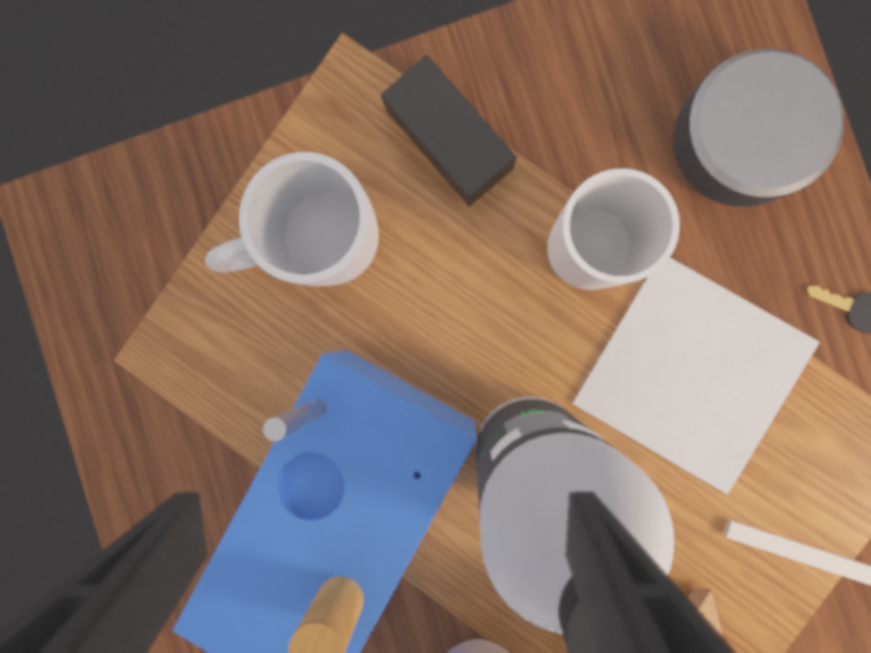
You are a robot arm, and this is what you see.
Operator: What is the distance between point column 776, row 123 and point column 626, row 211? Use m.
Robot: 0.093 m
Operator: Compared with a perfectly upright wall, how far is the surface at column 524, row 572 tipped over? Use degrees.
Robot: 26 degrees
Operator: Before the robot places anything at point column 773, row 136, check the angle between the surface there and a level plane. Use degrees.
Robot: 0 degrees
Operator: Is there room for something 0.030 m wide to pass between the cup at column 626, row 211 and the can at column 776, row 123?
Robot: yes
